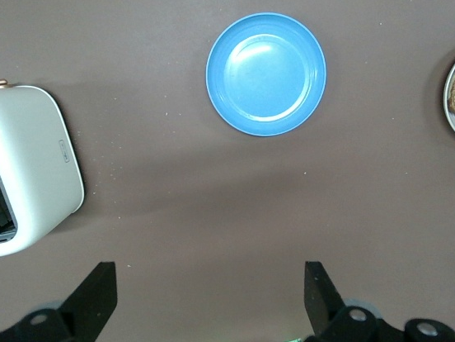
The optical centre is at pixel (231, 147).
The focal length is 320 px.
Operator: Could you estimate how far the white toaster is from the gripper's fingertips in each direction? Please give signed x, y, z in centimeters, where the axes are x right, y down, z forward.
Robot: -26.0, -2.7, 24.7
